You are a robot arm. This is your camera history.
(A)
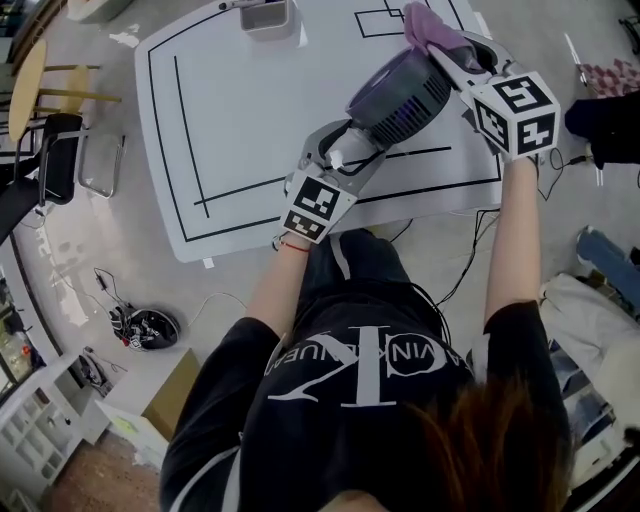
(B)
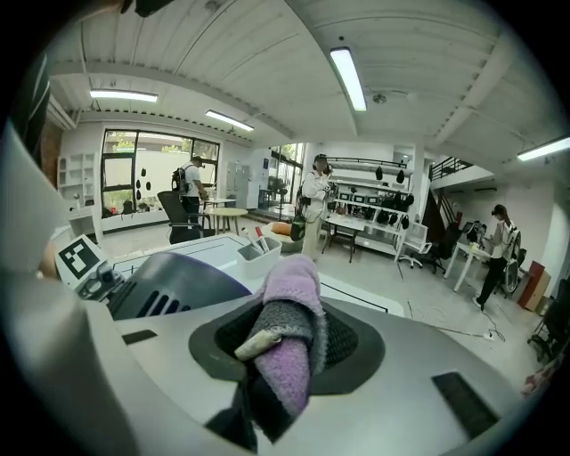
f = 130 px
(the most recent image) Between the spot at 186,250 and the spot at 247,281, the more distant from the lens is the spot at 186,250.
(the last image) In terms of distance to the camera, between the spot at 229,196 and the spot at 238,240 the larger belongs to the spot at 229,196.
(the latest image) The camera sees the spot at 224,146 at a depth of 3.92 metres.
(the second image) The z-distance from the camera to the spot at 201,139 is 3.39 metres.
